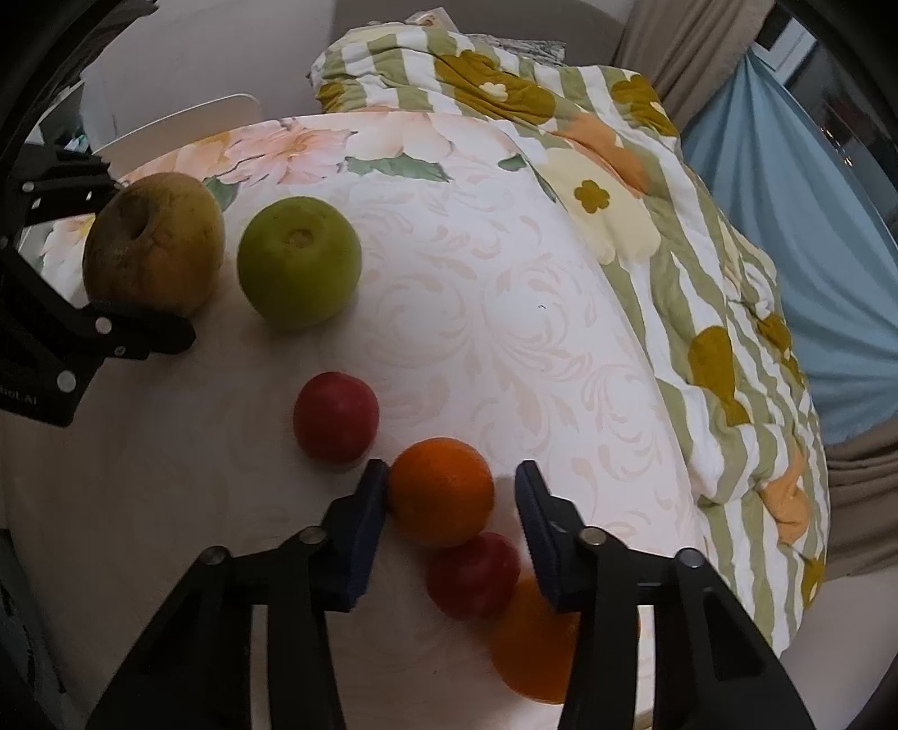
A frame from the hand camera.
Q1. From the camera's view, the space between the green apple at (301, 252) and the small orange at (441, 482) lies on which side of the green apple, right or left?
(a) right
(b) left
A1. a

Q2. Seen from the camera, which direction should I sweep my arm to get from the green apple over to the small orange at (441, 482): right or left?
(a) left
(b) right
A2. b

